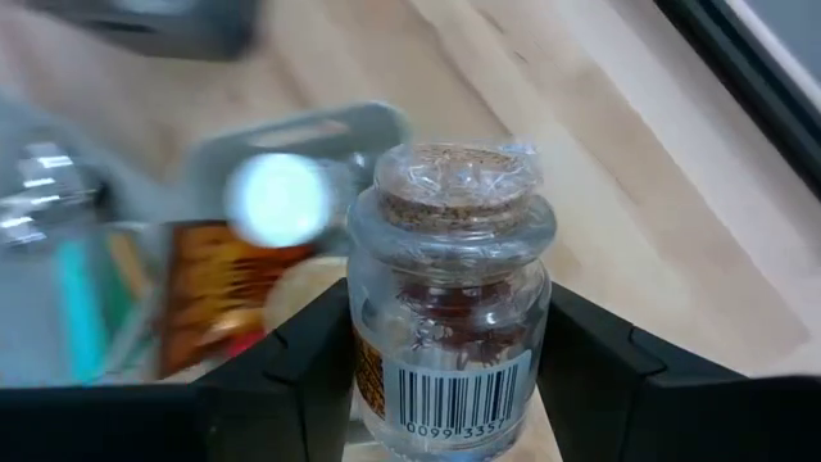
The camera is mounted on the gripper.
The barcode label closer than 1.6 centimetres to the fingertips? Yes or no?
No.
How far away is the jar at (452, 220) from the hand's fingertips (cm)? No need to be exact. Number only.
4
